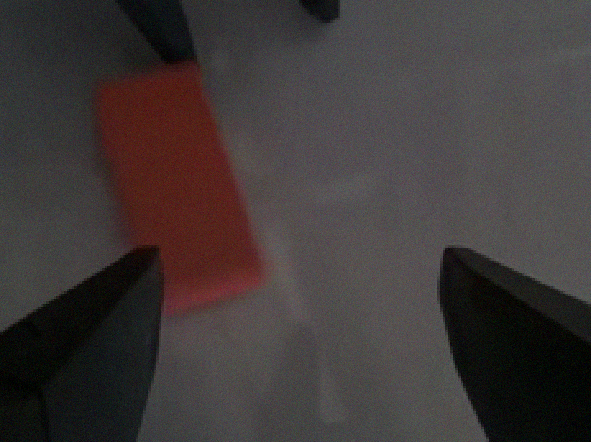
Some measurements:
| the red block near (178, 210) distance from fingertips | 4.9 cm |
